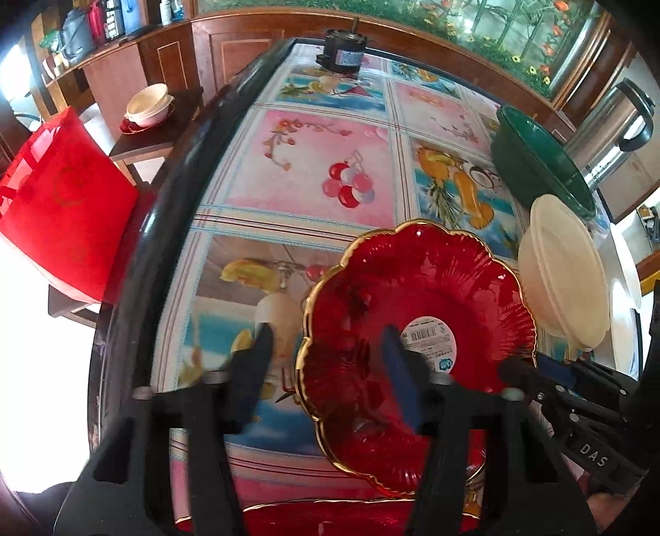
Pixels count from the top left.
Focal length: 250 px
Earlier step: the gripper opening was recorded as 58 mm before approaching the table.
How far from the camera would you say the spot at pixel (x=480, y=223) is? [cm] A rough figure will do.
19
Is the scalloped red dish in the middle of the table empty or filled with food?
Empty of food
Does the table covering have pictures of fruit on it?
Yes, the table covering has pictures of fruit on it.
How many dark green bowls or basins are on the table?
One
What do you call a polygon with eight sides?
An octagon
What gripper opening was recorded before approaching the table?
The recorded gripper opening was 58 mm.
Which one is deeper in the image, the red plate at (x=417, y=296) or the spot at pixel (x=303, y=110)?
spot at pixel (x=303, y=110)
